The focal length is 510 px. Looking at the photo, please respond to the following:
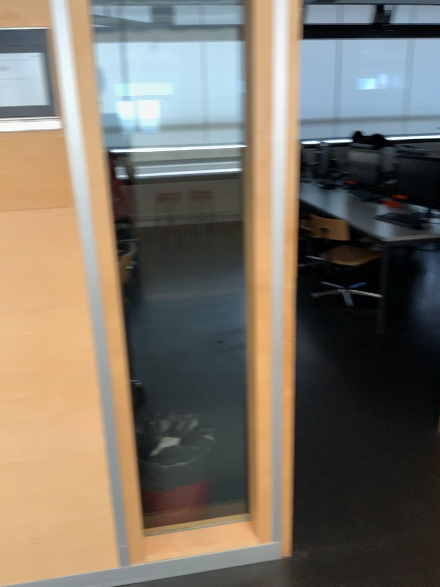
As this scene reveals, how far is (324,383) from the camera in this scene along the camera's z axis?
10.3 ft

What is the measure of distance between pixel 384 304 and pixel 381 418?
1.61 m

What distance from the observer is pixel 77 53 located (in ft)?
4.17

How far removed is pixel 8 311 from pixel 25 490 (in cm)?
62

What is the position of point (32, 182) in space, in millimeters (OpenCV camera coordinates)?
(-498, -295, 1358)

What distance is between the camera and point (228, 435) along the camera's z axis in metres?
2.63

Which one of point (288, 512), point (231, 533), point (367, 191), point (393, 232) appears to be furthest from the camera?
point (367, 191)

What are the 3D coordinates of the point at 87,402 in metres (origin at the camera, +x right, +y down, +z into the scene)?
(-0.41, 0.34, 1.60)

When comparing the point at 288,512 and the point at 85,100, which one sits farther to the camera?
the point at 288,512

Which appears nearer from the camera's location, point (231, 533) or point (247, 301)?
point (247, 301)

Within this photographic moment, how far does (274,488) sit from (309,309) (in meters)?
2.19

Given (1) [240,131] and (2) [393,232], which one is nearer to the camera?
(1) [240,131]

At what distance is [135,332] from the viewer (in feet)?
12.8

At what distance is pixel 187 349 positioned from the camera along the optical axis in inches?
143

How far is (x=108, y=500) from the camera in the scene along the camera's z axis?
5.66 ft

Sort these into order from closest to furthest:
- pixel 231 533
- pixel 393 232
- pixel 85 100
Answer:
pixel 85 100
pixel 231 533
pixel 393 232

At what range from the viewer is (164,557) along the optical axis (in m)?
1.85

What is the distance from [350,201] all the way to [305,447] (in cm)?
251

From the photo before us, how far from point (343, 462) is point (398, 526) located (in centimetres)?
43

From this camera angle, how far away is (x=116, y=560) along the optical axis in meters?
1.81

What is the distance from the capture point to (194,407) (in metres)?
2.93

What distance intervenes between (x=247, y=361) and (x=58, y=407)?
0.61 metres

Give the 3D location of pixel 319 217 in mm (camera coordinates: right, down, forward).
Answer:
(822, -623, 4249)
